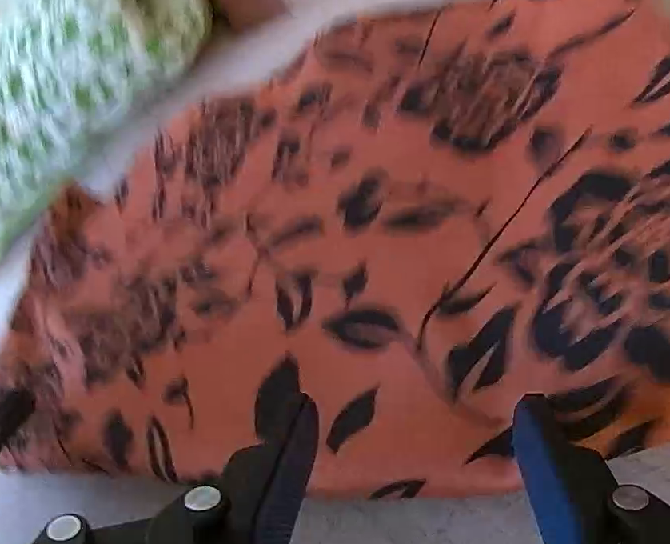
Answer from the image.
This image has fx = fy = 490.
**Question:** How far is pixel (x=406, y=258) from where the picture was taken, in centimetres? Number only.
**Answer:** 16.3

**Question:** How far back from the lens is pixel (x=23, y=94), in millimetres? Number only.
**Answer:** 430

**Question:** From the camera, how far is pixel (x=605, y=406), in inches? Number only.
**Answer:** 3.9

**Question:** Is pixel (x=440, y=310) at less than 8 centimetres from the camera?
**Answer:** no

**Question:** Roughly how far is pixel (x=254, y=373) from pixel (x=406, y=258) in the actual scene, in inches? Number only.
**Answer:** 2.7

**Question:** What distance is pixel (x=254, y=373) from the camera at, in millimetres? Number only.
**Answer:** 173

